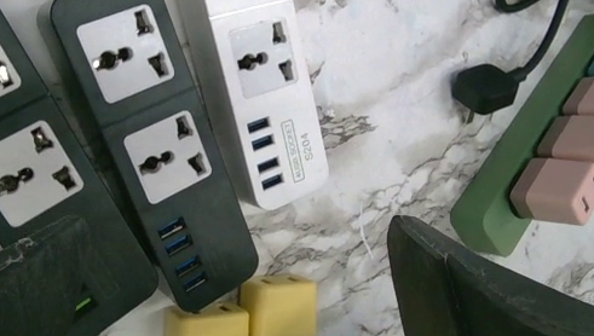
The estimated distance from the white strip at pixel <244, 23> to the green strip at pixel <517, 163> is 24.3 centimeters.
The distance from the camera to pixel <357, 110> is 34.3 centimeters.
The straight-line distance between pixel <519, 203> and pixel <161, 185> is 26.0 centimeters.
